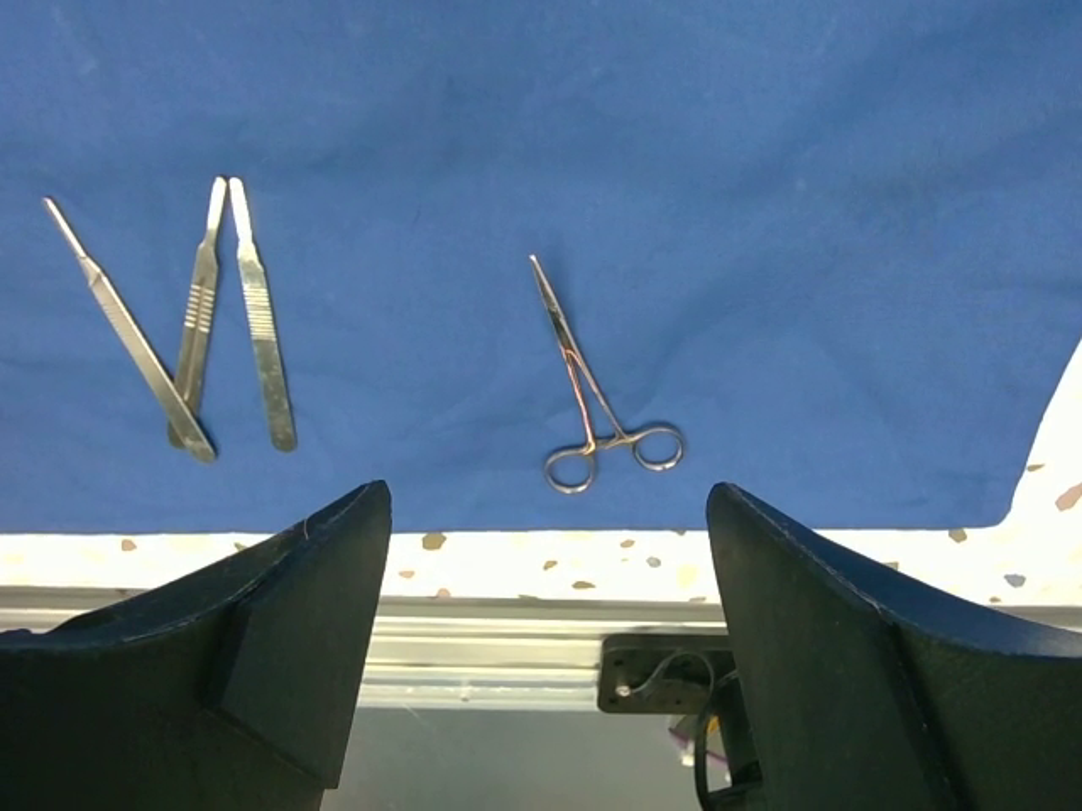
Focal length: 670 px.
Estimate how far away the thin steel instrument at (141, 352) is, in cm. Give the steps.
True span ≈ 12.3 cm
Opposite edges: (49, 197), (206, 460)
Span in pixels = √((206 - 49)² + (460 - 197)²) = 306 px
Distance = focal length × true span / span in pixels = 670 × 12.3 / 306 = 26.9 cm
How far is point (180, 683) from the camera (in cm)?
6.4
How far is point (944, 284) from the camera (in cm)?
25.9
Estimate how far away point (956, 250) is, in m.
0.251
